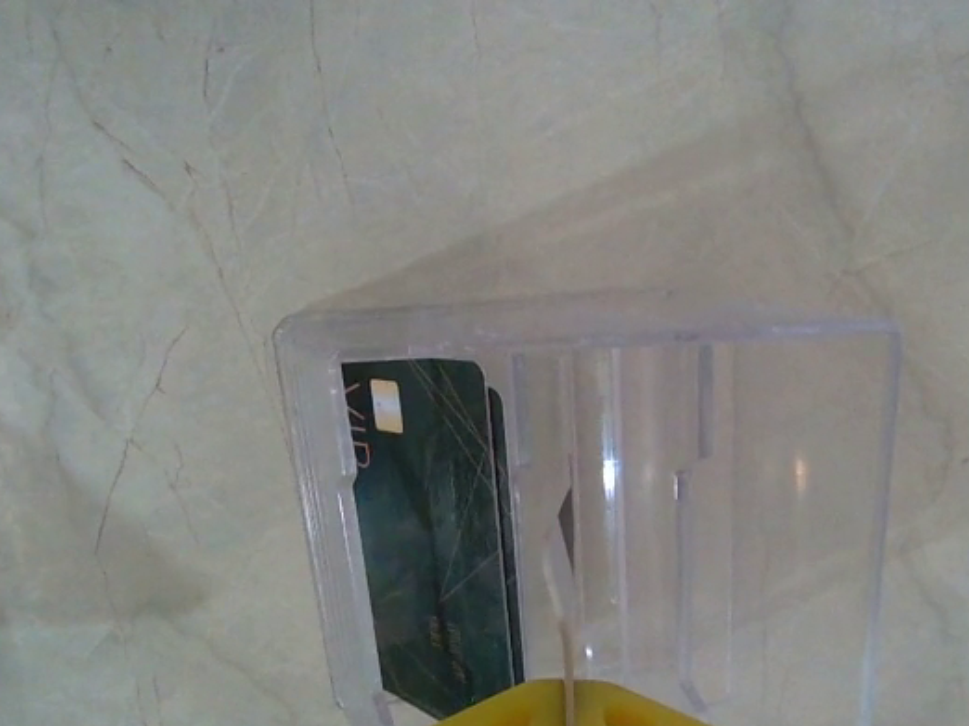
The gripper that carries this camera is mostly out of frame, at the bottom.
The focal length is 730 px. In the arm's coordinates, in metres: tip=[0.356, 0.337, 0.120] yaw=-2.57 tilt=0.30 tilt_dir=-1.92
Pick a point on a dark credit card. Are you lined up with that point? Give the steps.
Dark credit card: pixel (427, 418)
Where the gripper would land: (500, 551)
Offset right in the picture ≈ -0.012 m
Offset up in the picture ≈ 0.026 m
Picture right, in the arm's axes = (cos(yaw), sin(yaw)) = (cos(-2.57), sin(-2.57)) = (-0.841, -0.541)
Picture up, in the arm's axes = (-sin(yaw), cos(yaw)) = (0.541, -0.841)
Move = offset right * picture right + offset up * picture up = -0.012 * (-0.841, -0.541) + 0.026 * (0.541, -0.841) = (0.024, -0.015) m
New position = tip + move = (0.356, 0.337) + (0.024, -0.015) = (0.380, 0.322) m
Length of the move = sqrt(0.024^2 + (-0.015)^2) = 0.028 m
Lined up (within 0.02 m)? 0.028 >= 0.02, so no
